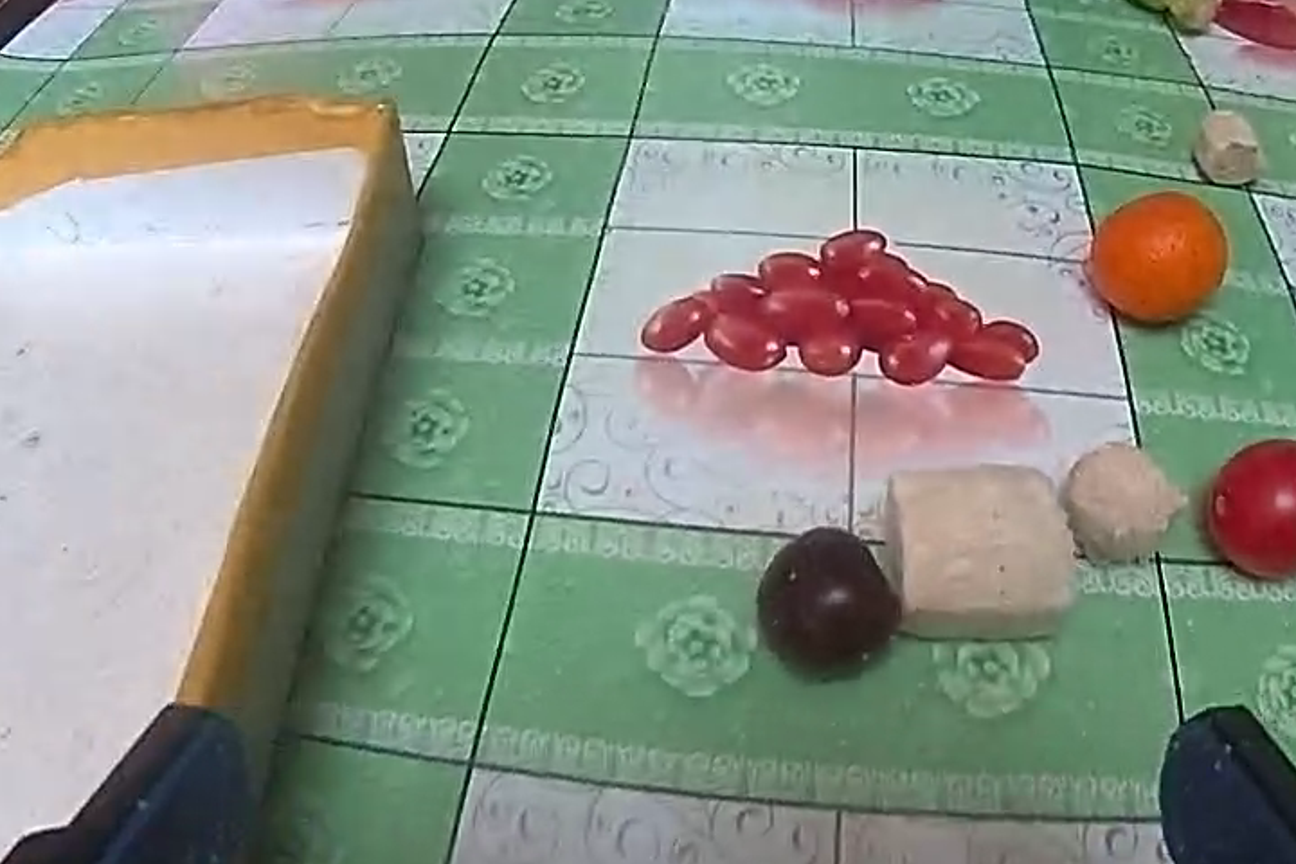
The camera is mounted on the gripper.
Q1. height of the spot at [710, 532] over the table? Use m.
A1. Approximately 0.000 m.

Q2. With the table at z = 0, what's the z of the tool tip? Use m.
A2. Approximately 0.069 m.

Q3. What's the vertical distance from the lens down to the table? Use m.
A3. Approximately 0.189 m.

